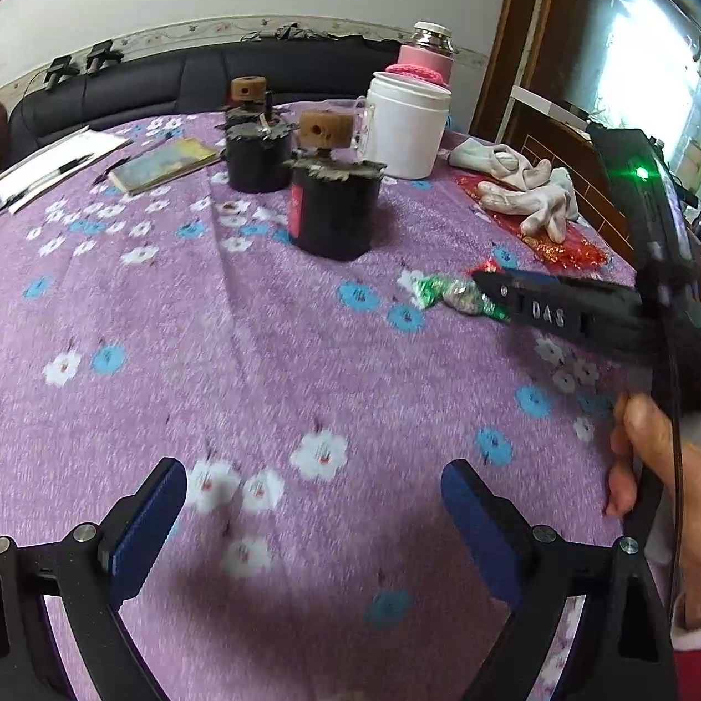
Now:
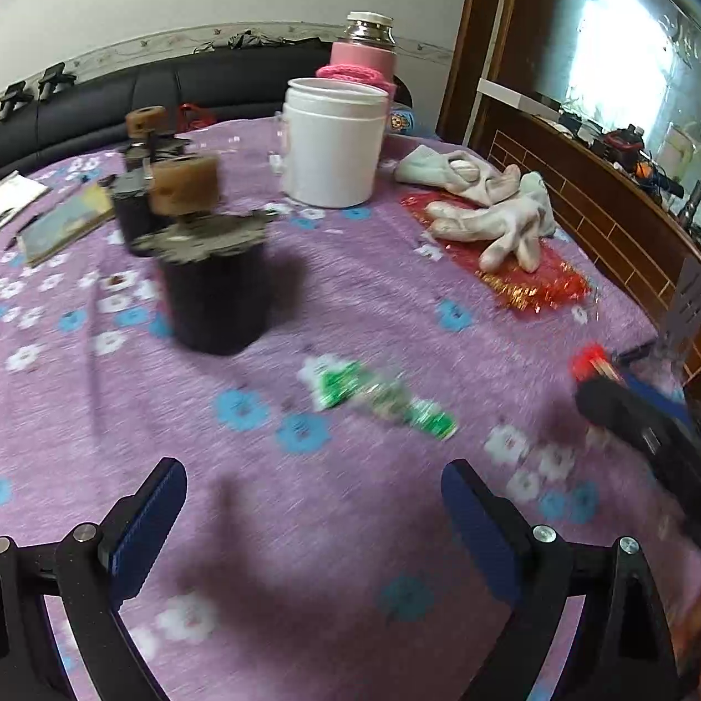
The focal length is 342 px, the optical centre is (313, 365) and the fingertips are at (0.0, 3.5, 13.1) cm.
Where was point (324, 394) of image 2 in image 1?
[419, 294]
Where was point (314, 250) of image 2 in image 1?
[401, 201]
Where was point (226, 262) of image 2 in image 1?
[360, 184]
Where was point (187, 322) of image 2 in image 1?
[311, 232]
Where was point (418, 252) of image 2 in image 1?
[475, 215]
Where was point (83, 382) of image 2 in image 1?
[215, 269]
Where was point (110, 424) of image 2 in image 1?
[244, 299]
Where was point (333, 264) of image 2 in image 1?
[416, 213]
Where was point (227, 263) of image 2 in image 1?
[360, 185]
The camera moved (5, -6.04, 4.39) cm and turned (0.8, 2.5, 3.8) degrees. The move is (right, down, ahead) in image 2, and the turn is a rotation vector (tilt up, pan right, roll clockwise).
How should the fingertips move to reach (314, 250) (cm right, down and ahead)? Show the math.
Same point in image 1: (401, 201)
Lens distortion: too large to triangulate
Depth ≈ 20.5 cm
Right of the camera ≈ 0.0 cm
Down from the camera ≈ -7.2 cm
Offset = (right, down, depth) - fingertips = (0.0, -7.2, 20.5) - (0.0, 3.5, 13.1) = (0.0, -10.7, 7.4) cm
Between the fingers? no
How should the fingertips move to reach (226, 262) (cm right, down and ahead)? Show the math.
Same point in image 1: (360, 184)
Lens distortion: too large to triangulate
Depth ≈ 14.0 cm
Right of the camera ≈ -3.8 cm
Down from the camera ≈ -4.4 cm
Offset = (right, down, depth) - fingertips = (-3.8, -4.4, 14.0) - (0.0, 3.5, 13.1) = (-3.8, -7.9, 0.9) cm
Between the fingers? no
